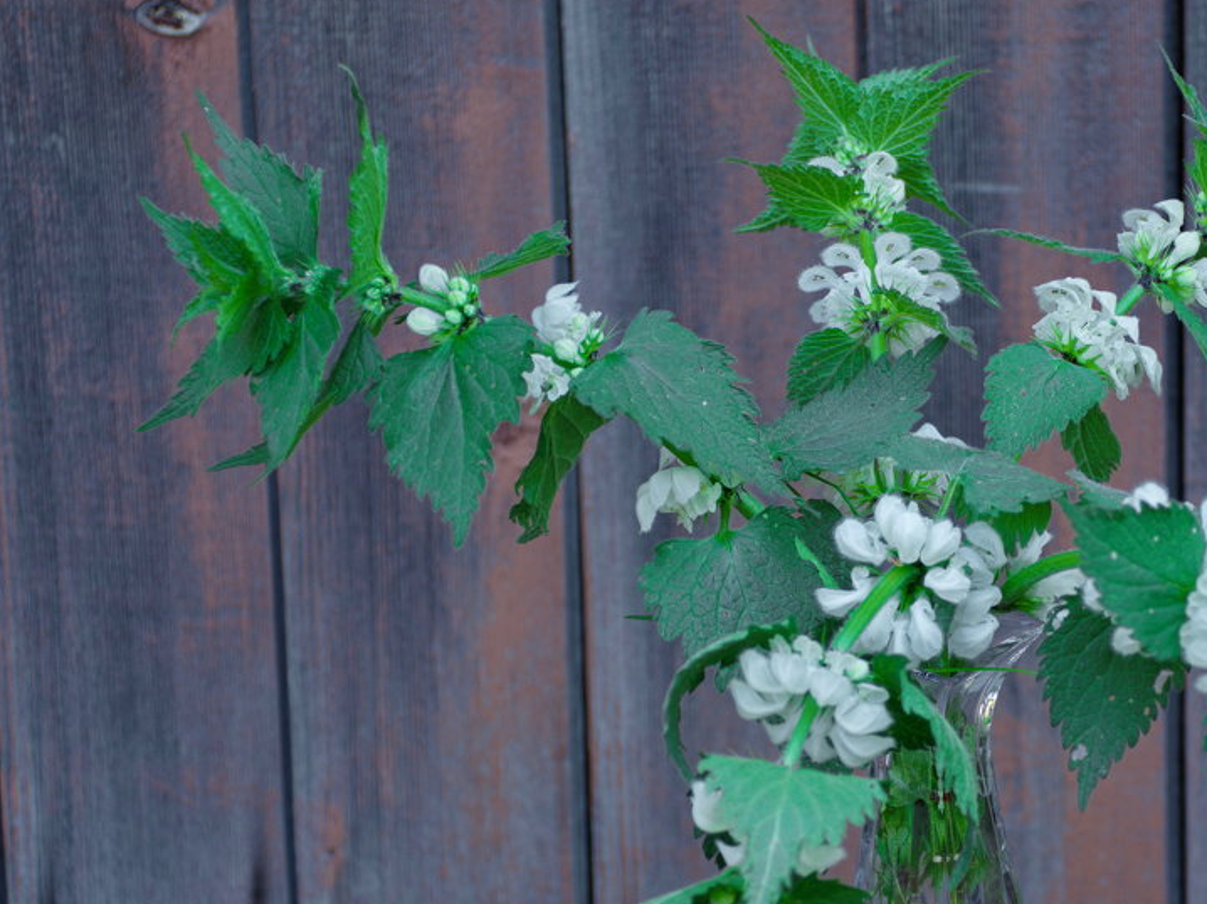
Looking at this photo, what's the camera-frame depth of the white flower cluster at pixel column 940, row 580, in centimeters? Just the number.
69.9
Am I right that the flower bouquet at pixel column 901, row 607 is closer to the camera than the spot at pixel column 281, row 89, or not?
yes
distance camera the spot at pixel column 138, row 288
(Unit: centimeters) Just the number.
113.1
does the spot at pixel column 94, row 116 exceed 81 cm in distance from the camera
yes
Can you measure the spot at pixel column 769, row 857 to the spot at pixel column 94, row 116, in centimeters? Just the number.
66.6
